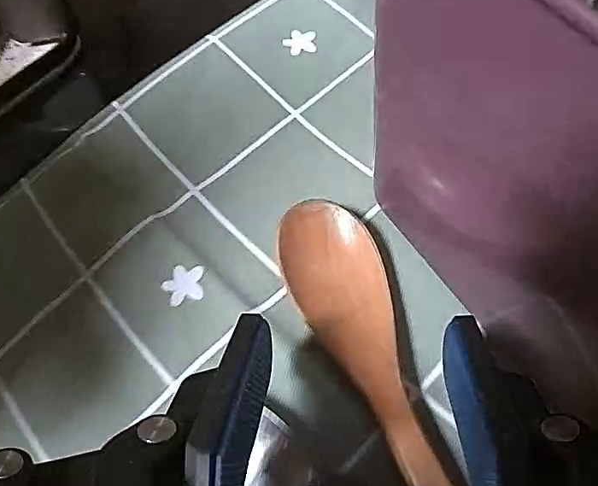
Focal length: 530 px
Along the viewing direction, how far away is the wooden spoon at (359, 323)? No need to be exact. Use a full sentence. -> Seen from the camera, the wooden spoon at (359, 323) lies at a depth of 14 centimetres.
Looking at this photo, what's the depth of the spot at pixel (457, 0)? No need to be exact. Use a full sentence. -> Looking through the camera, the spot at pixel (457, 0) is about 8 centimetres away.
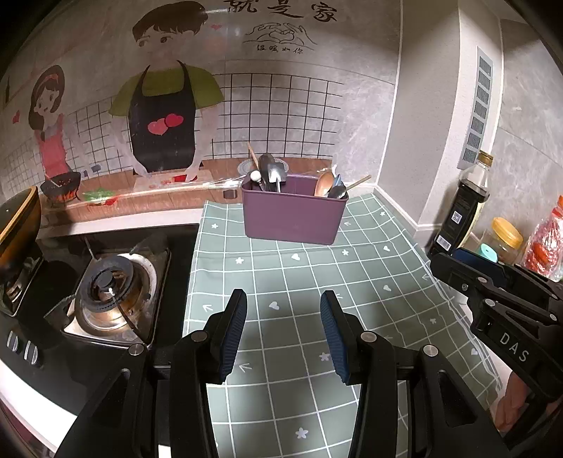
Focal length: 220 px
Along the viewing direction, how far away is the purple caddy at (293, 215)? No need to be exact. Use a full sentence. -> Seen from the camera, the purple caddy at (293, 215) lies at a depth of 39 centimetres.
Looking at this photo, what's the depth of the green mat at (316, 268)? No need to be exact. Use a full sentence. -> Looking through the camera, the green mat at (316, 268) is about 37 centimetres away.
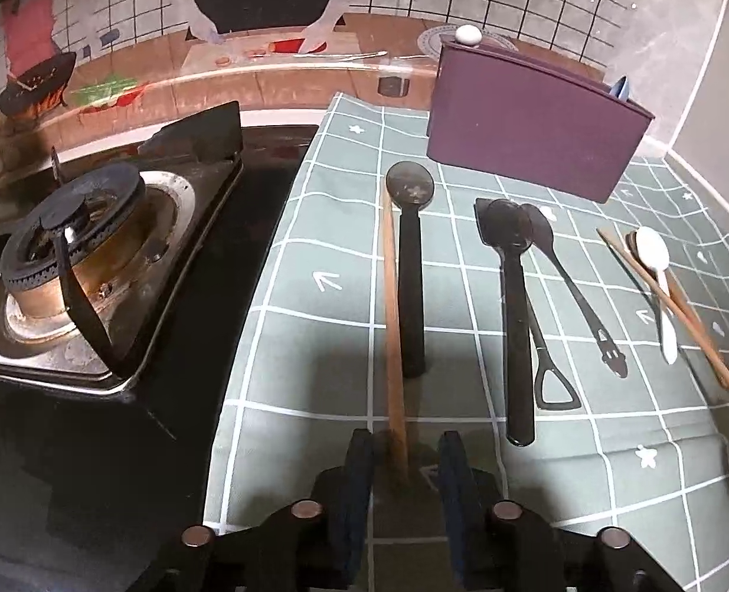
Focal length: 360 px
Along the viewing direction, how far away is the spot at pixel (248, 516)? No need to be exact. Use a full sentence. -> Seen from the camera, the spot at pixel (248, 516) lies at a depth of 10 centimetres.
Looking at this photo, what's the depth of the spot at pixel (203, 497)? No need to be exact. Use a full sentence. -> Looking through the camera, the spot at pixel (203, 497) is about 11 centimetres away.
